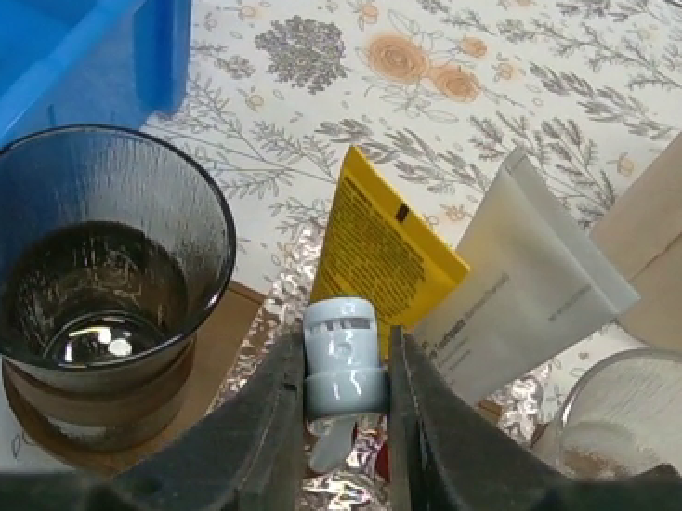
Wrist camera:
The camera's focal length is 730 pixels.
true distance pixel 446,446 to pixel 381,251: 115 millimetres
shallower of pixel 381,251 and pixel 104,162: pixel 381,251
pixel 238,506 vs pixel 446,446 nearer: pixel 238,506
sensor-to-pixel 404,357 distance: 128 millimetres
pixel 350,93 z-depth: 442 millimetres
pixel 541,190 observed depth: 184 millimetres
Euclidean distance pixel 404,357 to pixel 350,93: 335 millimetres
